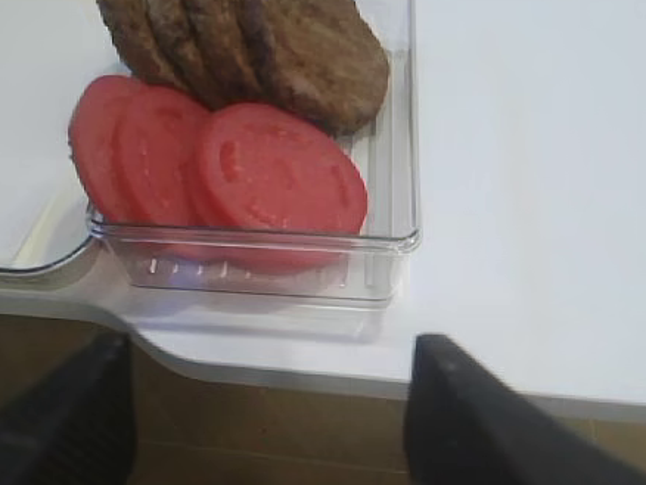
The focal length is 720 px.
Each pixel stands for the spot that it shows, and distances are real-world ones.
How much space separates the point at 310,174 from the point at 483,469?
0.25m

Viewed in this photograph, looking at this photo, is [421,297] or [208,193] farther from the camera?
[421,297]

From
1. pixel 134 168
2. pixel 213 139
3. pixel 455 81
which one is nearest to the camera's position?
pixel 134 168

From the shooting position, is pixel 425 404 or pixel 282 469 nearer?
pixel 425 404

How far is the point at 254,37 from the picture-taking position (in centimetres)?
33.4

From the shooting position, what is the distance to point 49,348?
1.21m

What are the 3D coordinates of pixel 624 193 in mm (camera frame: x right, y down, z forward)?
(143, -23, 357)

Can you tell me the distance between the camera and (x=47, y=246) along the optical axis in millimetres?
328

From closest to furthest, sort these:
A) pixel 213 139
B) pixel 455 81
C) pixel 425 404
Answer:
pixel 425 404 < pixel 213 139 < pixel 455 81

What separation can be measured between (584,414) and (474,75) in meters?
0.20

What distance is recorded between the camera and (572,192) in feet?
1.17

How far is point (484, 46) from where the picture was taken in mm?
424

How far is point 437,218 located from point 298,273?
0.08m

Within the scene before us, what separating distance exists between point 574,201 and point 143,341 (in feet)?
0.69

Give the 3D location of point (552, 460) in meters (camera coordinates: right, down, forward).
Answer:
(0.024, 0.023, 0.080)

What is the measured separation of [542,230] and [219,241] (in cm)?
15.5

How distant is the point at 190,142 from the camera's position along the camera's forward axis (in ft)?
1.05

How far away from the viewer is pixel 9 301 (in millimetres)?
312

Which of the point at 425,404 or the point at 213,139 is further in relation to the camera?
the point at 213,139

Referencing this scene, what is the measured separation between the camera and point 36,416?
0.09 m

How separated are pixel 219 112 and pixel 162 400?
92.2cm

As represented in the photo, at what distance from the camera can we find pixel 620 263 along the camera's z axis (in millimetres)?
332

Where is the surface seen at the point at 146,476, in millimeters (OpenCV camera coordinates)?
(-269, 358, 1089)
